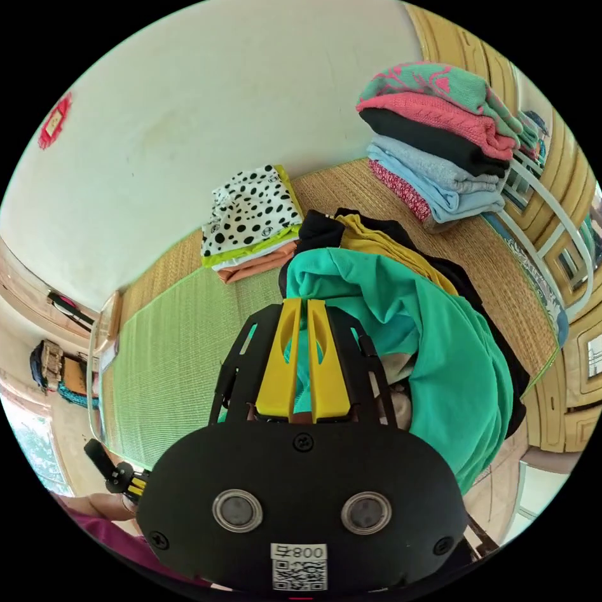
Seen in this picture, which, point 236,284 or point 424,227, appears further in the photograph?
point 236,284

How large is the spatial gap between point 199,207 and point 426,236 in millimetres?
850

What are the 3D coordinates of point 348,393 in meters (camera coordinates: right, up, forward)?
(0.019, -0.036, 0.063)

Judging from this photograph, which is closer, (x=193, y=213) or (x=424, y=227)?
(x=424, y=227)

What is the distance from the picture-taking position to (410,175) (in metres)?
0.34

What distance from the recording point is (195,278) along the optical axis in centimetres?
59.6

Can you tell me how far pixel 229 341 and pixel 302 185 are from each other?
61.1 centimetres

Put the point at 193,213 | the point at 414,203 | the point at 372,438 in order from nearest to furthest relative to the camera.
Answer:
1. the point at 372,438
2. the point at 414,203
3. the point at 193,213

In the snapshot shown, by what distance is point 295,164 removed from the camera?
0.60 meters

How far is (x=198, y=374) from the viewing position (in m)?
0.44

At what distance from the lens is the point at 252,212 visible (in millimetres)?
468

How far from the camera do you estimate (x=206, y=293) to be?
547 mm

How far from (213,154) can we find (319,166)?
42.7cm

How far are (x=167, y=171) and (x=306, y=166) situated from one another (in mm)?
561

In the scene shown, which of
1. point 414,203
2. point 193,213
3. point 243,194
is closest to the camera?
point 414,203

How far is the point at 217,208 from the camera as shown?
484 mm

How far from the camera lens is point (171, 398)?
17.04 inches

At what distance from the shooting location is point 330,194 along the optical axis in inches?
21.84

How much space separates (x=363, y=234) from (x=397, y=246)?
61 millimetres

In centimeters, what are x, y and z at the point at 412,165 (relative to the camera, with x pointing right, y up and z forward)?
(28.0, 34.2, 32.0)

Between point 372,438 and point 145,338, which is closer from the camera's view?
point 372,438

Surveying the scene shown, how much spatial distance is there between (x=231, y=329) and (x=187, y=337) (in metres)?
0.19

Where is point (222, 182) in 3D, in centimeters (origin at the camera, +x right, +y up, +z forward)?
(-31.4, 47.5, 58.7)
